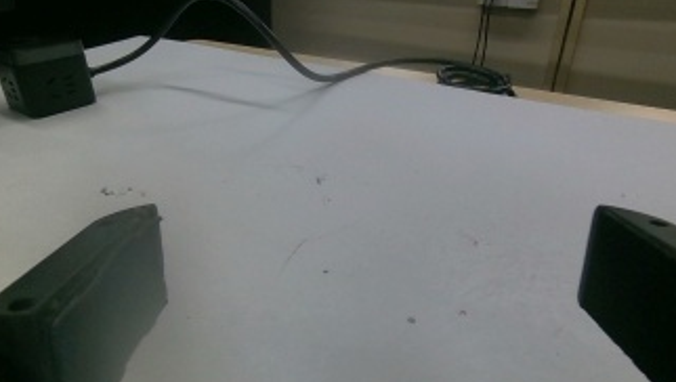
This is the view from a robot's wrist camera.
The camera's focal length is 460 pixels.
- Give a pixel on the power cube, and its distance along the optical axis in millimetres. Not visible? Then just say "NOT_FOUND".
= (43,76), 371 mm
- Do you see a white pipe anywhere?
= No.
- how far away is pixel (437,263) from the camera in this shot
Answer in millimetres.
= 218
